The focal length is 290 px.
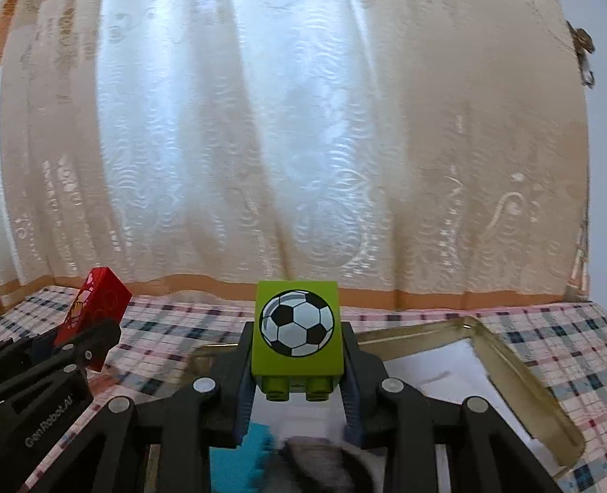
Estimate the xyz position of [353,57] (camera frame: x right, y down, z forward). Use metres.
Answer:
(0.057, -0.214, 0.271)

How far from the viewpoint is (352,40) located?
0.264m

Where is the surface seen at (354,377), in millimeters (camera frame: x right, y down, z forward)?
(16, 40, 81)

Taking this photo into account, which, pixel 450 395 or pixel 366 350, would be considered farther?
pixel 366 350

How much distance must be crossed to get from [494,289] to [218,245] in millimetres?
403

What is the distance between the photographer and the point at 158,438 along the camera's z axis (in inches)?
2.31

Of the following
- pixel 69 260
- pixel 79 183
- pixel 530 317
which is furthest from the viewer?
pixel 69 260

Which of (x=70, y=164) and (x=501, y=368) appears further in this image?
(x=70, y=164)

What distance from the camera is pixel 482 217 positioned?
31.2 centimetres

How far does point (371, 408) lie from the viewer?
0.227 ft

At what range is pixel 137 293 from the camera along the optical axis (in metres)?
0.446

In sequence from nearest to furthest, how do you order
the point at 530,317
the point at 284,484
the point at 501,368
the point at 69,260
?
the point at 284,484, the point at 501,368, the point at 530,317, the point at 69,260

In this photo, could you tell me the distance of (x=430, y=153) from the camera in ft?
1.007

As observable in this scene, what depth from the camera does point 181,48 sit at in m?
0.323

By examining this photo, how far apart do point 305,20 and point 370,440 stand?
0.374 meters

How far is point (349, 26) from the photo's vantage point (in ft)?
0.850

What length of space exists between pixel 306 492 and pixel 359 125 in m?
0.336

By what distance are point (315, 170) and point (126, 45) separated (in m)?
0.374

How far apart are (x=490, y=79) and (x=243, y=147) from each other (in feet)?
1.031

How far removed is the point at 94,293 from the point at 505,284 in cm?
46.2

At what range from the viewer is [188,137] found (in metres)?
0.366

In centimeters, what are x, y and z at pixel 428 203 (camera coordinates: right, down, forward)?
(15.3, -5.4, 32.9)

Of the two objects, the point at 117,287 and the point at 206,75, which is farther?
the point at 206,75
